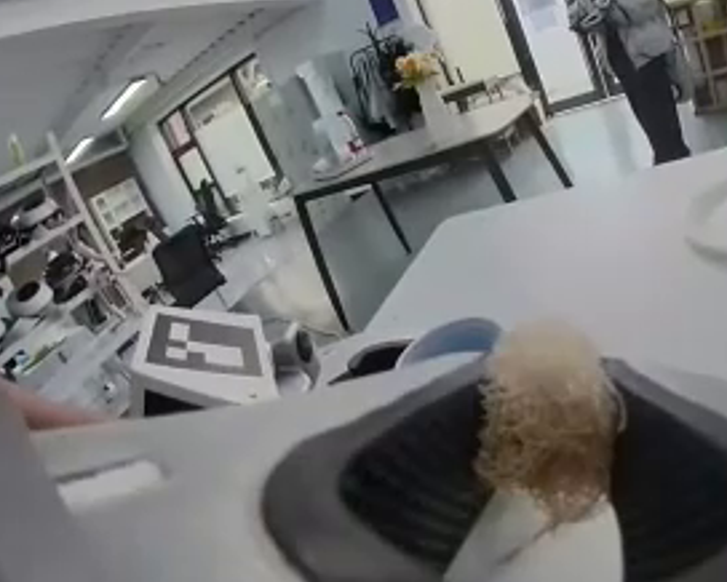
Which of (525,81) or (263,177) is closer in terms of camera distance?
(525,81)

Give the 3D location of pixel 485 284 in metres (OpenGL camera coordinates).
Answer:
(0.131, 0.004, -0.447)

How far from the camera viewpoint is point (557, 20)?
3.069 m

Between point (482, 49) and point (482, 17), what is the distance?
351 mm

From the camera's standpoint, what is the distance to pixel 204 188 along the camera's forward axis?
6.052 metres

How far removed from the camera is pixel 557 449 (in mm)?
84

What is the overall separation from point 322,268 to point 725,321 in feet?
6.266

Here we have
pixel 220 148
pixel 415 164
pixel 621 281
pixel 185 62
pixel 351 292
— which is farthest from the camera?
pixel 220 148

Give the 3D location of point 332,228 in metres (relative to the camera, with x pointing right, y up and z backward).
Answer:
(-0.305, 0.587, -4.104)

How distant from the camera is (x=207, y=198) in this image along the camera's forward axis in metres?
6.116

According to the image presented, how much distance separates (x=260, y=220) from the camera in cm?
557.4

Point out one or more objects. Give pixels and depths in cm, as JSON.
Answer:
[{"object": "tan fuzzy-headed brush", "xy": [549, 447], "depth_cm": 8.4}]

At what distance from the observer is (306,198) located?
1874 mm

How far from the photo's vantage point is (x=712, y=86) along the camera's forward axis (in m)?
1.808

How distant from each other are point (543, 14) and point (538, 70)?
0.608m

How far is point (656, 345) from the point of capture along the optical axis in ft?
0.804

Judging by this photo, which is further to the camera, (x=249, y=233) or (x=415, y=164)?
(x=249, y=233)

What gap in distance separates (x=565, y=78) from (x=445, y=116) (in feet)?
9.692
